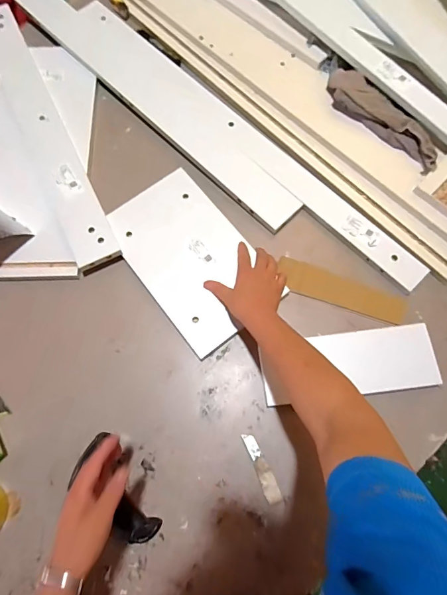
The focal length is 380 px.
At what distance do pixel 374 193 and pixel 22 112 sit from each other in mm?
685

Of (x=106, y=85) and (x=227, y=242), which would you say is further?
(x=106, y=85)

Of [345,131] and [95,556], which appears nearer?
[95,556]

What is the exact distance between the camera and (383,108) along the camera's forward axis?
2.267ft

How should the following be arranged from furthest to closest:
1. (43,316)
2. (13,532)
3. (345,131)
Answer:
1. (345,131)
2. (43,316)
3. (13,532)

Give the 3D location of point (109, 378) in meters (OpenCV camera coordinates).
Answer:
(-0.183, 0.131, 0.620)

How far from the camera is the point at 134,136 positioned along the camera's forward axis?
755 mm

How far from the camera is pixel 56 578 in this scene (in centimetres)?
37.4

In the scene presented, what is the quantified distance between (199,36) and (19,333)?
675 mm

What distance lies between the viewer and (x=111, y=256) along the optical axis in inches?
25.90

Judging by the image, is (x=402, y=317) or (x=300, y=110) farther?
(x=300, y=110)

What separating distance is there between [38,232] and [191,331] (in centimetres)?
32.5

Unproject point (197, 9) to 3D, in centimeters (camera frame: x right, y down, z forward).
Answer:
(-5.3, -59.4, 79.3)

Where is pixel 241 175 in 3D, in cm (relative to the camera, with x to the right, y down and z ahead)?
(3.3, -22.7, 71.8)

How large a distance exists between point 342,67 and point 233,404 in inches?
25.56

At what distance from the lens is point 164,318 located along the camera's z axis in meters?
0.641

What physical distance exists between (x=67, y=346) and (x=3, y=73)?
0.583 metres

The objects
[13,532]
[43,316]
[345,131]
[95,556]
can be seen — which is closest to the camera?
[95,556]

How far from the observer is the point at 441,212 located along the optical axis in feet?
2.150

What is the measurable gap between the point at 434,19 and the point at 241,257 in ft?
2.021

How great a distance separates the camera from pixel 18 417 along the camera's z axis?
1.984 ft

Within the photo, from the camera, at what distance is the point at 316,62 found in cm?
74.8

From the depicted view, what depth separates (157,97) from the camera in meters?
0.770
